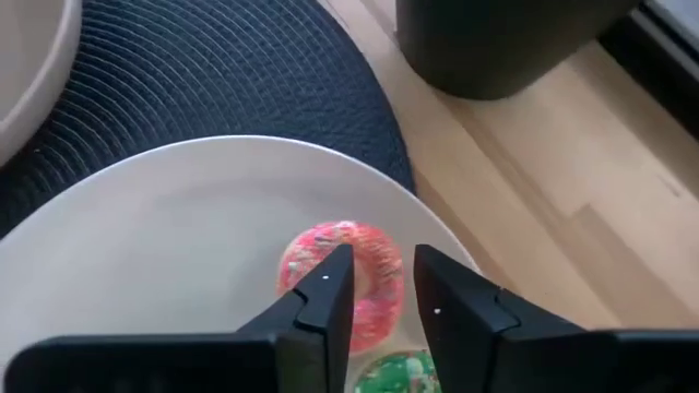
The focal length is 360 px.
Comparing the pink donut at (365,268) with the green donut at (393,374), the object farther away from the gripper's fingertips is the green donut.
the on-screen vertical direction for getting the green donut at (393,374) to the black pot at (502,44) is up
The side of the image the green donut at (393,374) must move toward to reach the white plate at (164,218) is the left.
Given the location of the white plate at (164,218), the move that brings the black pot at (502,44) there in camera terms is 13.3 cm left, 6.6 cm down and 1.1 cm forward.
